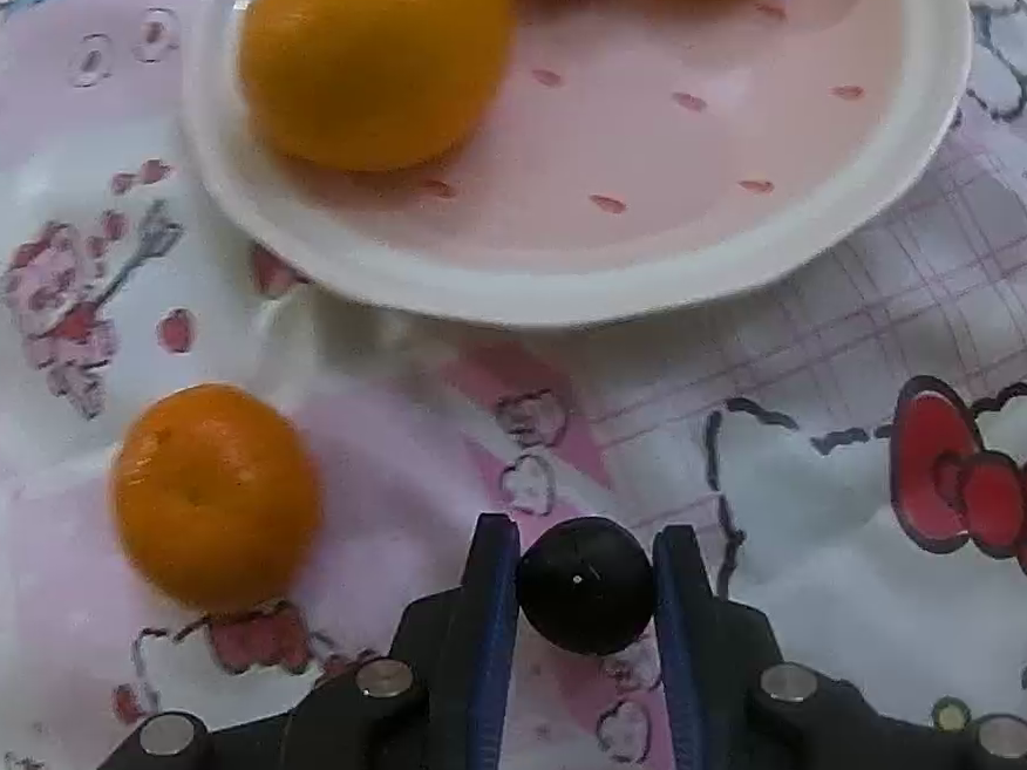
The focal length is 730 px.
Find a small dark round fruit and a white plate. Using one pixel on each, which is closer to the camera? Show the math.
Small dark round fruit: at (585, 586), depth ≈ 11.1 cm
White plate: at (919, 103), depth ≈ 13.8 cm
Compare the depths: 11.1 < 13.8
Closer: small dark round fruit
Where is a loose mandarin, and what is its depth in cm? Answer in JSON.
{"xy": [218, 496], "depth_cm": 11.2}
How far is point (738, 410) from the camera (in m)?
0.146
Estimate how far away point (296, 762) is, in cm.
6.2
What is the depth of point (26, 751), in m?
0.112
